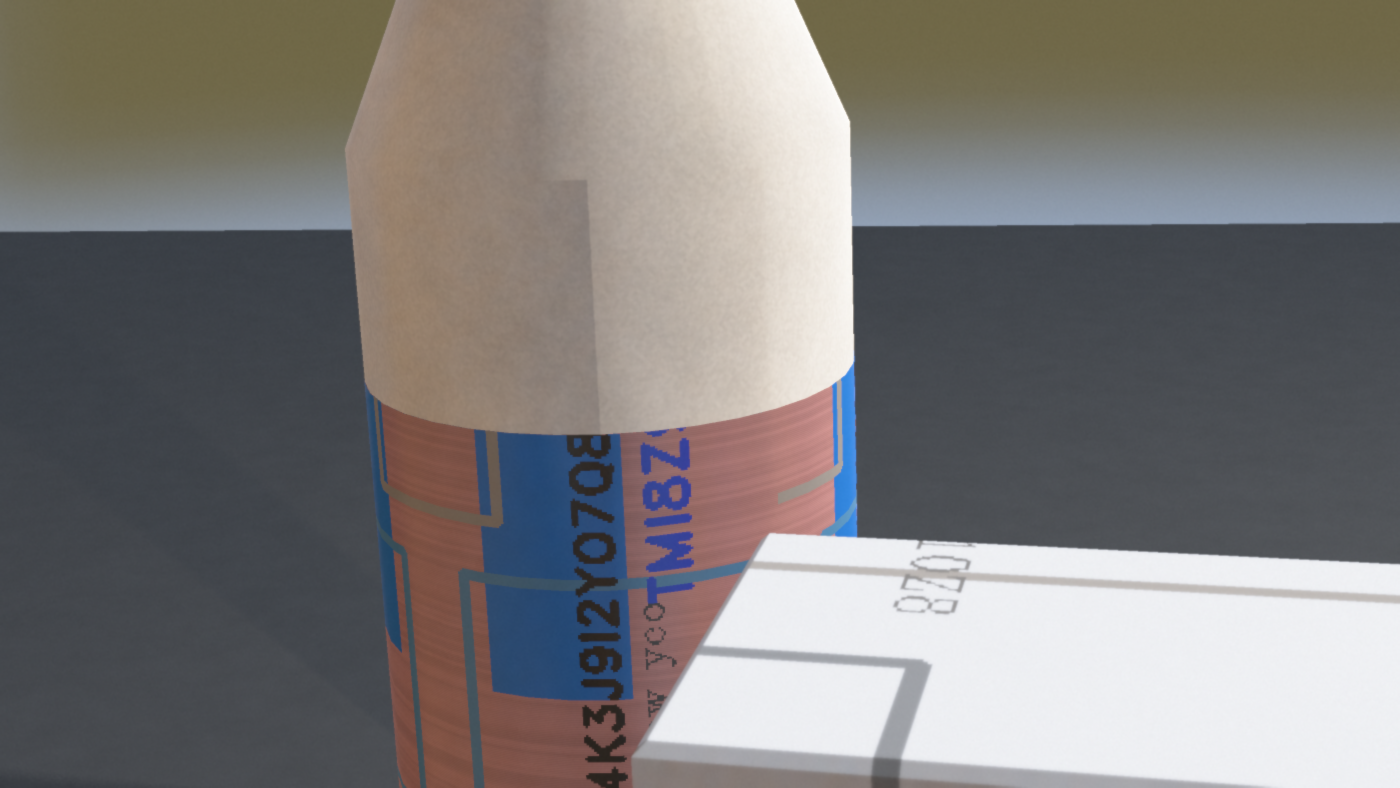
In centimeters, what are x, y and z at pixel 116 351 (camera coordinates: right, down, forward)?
(-107.4, -7.8, 387.0)

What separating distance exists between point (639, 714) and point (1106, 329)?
353.7cm

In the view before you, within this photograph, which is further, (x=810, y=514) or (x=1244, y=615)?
(x=810, y=514)

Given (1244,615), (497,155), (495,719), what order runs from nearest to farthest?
(1244,615) < (497,155) < (495,719)

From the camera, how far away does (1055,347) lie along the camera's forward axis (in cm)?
365.9

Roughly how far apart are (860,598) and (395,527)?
17.9 cm

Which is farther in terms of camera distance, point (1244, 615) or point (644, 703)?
point (644, 703)

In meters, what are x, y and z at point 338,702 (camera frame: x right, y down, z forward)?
(-0.406, 0.346, 2.358)

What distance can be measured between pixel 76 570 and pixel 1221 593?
2791 millimetres

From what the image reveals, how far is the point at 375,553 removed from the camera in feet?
9.214

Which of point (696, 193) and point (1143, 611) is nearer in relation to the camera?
point (1143, 611)

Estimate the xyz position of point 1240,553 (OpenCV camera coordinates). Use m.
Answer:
(0.692, 0.204, 2.691)

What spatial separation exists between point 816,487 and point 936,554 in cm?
15.8

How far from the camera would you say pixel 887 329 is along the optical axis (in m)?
3.816

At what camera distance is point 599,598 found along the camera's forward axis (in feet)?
0.981

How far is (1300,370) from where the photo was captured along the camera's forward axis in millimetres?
3469

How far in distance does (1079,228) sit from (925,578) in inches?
177.49

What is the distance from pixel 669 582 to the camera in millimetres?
299

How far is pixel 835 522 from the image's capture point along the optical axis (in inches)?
12.49

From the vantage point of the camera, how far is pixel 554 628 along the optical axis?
0.301 meters

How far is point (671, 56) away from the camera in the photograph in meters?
0.286

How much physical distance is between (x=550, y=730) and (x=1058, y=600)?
0.172 metres

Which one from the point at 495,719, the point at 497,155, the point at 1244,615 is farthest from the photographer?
the point at 495,719
